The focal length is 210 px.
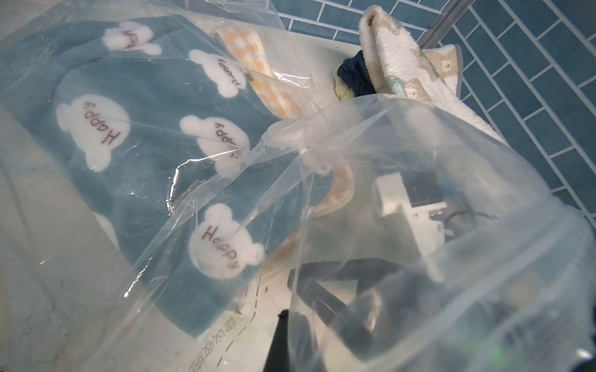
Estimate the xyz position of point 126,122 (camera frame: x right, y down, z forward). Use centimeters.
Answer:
(-15.2, -6.0, 19.0)

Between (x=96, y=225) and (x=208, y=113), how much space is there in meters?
0.15

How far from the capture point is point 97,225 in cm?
20.7

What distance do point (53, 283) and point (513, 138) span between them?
0.82m

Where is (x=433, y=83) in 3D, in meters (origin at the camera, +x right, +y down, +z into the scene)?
(0.208, -0.152, 0.308)

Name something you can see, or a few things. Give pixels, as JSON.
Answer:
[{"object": "film", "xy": [419, 225]}]

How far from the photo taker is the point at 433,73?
0.32 meters

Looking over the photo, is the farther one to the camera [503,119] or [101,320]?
[503,119]

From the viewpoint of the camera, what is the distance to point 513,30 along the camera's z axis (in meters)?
0.46

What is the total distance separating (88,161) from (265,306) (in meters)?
0.22

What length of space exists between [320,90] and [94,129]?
0.34 m

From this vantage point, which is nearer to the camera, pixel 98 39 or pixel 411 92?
pixel 98 39

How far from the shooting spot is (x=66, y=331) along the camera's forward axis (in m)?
0.18

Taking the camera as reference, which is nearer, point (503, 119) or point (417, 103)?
point (417, 103)

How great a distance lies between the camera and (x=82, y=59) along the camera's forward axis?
185mm

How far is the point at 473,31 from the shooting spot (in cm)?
51.9

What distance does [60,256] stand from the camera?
0.19 meters

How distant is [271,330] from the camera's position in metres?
0.23
